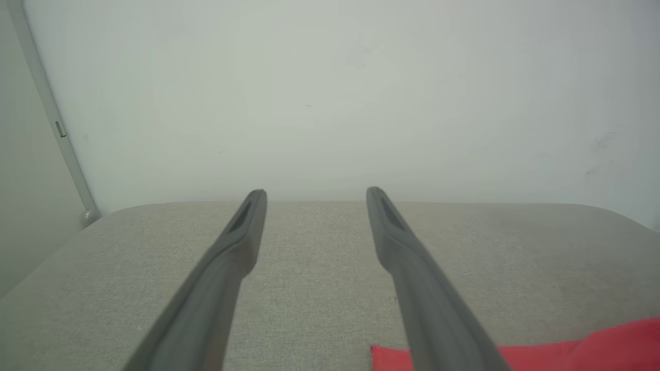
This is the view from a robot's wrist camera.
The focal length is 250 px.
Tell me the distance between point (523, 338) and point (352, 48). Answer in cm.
about 55 centimetres
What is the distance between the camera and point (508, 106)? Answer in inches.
about 24 inches
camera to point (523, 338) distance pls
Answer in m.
about 0.25 metres
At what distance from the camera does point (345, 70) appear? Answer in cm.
about 55 centimetres
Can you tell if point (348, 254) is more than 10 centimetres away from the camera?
yes
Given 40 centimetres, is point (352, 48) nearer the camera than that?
no
